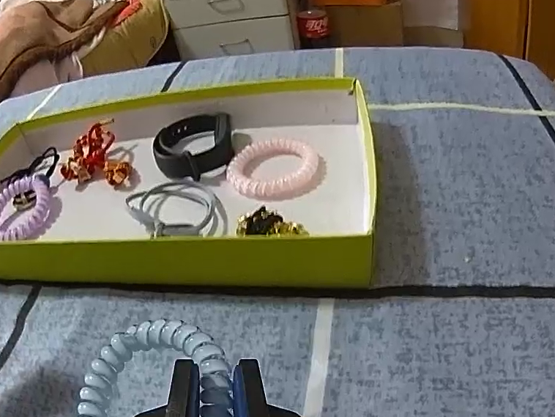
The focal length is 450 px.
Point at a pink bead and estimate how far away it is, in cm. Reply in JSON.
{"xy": [293, 184], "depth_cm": 24.1}
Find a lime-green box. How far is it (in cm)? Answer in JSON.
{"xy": [322, 111], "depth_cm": 28.4}
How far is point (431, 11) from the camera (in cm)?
140.0
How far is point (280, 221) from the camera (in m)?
0.214
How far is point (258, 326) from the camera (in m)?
0.191
